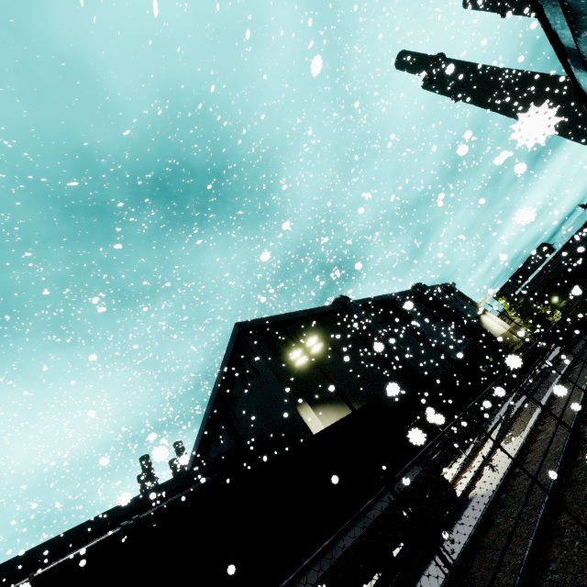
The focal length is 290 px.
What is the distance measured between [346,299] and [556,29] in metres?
27.8

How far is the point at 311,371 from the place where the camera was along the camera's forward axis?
22641 millimetres

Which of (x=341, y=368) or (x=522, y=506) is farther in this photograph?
(x=341, y=368)

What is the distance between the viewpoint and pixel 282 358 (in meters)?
22.7

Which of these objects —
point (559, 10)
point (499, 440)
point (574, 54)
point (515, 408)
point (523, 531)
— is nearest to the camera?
point (559, 10)

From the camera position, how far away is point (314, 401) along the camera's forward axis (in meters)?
20.5

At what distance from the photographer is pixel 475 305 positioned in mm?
46469

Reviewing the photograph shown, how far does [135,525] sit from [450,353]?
30793 millimetres

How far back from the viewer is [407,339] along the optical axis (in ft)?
103

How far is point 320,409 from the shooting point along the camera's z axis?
20125mm

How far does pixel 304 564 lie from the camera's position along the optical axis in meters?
2.25

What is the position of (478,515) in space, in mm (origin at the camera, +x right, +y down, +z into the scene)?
(5072, 6104, 8055)

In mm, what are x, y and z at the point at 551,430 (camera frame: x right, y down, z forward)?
(8007, 4252, 9102)

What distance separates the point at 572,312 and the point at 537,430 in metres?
43.2

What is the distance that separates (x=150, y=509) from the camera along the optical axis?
1958 cm

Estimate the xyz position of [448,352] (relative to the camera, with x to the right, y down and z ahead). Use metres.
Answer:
(16.50, 6.31, 31.33)

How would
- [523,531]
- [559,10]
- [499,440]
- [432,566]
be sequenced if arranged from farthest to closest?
[499,440]
[432,566]
[523,531]
[559,10]

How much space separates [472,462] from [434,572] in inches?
349

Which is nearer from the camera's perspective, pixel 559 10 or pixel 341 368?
pixel 559 10

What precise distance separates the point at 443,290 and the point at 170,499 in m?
44.8

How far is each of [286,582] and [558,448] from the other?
347 inches

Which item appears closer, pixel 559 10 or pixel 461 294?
pixel 559 10

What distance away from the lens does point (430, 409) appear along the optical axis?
580cm
